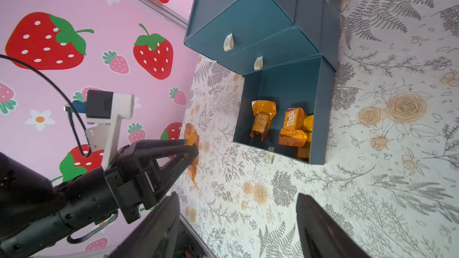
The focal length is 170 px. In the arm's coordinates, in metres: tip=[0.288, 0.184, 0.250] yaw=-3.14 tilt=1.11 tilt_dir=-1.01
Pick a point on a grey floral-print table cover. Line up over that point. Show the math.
Grey floral-print table cover: at (397, 185)
Going straight down, the gripper lands at: (360, 196)
Error right in the image ≈ 0.045 m
Error up in the image ≈ 0.015 m
Image right, in the arm's axes = (cos(yaw), sin(yaw)) = (cos(-3.14), sin(-3.14)) = (-1.000, -0.002)
Image up, in the arm's axes = (-sin(yaw), cos(yaw)) = (0.002, -1.000)
Move = error right × image right + error up × image up = 0.045 × (-1.000, -0.002) + 0.015 × (0.002, -1.000) = (-0.045, -0.015) m
New position = tip + move = (0.288, 0.184) + (-0.045, -0.015) = (0.243, 0.169) m
Distance to move = √((-0.045)² + (-0.015)²) = 0.047 m
Lined up already (within 0.02 m)? 0.047 ≥ 0.02, so no
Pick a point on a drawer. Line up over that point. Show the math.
Drawer: at (287, 46)
Going straight down, the gripper lands at: (360, 196)
Error right in the image ≈ -0.022 m
Error up in the image ≈ 0.199 m
Image right, in the arm's axes = (cos(yaw), sin(yaw)) = (cos(-3.14), sin(-3.14)) = (-1.000, -0.002)
Image up, in the arm's axes = (-sin(yaw), cos(yaw)) = (0.002, -1.000)
Move = error right × image right + error up × image up = -0.022 × (-1.000, -0.002) + 0.199 × (0.002, -1.000) = (0.022, -0.199) m
New position = tip + move = (0.288, 0.184) + (0.022, -0.199) = (0.310, -0.015) m
Distance to move = √(0.022² + (-0.199)²) = 0.200 m
Lined up already (within 0.02 m)? 0.200 ≥ 0.02, so no
